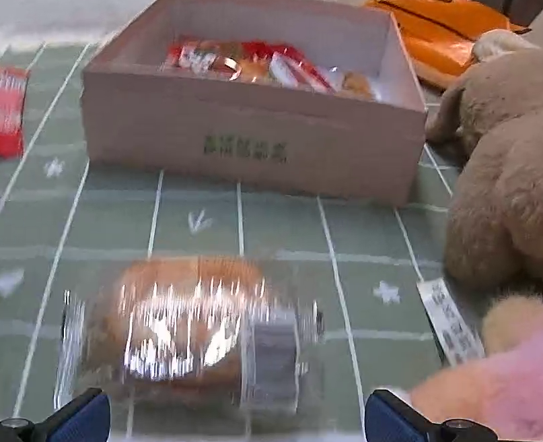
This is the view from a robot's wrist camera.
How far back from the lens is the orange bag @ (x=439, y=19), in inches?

Roughly 17.0 inches from the viewpoint.

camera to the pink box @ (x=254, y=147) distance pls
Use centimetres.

About 28.8 centimetres from the camera.

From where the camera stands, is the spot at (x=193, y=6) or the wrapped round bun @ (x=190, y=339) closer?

It's the wrapped round bun @ (x=190, y=339).

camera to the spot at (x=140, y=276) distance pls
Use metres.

I'd estimate 0.192 metres.

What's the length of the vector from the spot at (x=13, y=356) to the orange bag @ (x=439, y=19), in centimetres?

Around 44.1 centimetres, point to point.

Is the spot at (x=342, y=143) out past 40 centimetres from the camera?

no

